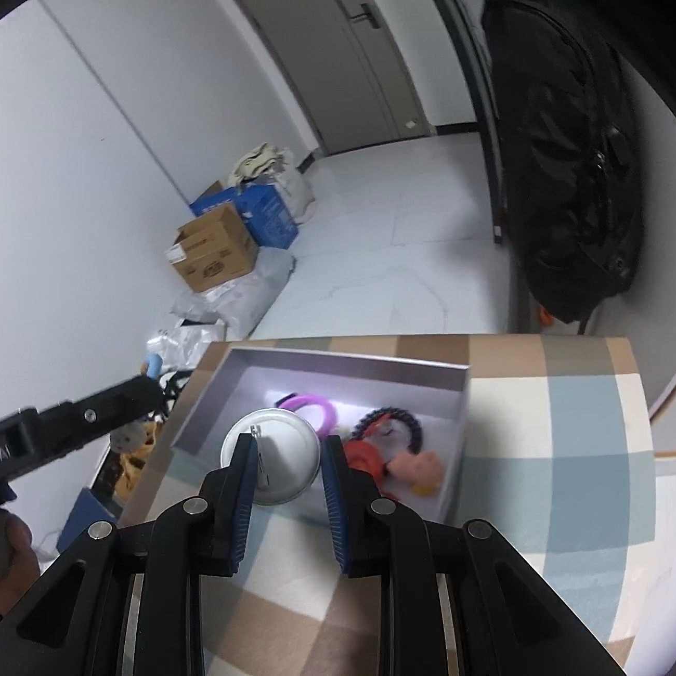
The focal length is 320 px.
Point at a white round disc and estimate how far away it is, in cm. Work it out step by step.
Pixel: (282, 458)
Endpoints: (241, 417), (308, 489)
Span in the image = √((308 - 241)² + (489 - 417)²) = 98 px
True span ≈ 4.0 cm
Depth = focal length · true span / span in the image = 320 · 4.0 / 98 = 13.1 cm
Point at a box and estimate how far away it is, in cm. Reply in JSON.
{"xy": [334, 359], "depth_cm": 20.8}
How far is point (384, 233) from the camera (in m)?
1.128
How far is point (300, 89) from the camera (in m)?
1.686
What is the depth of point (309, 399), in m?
0.249
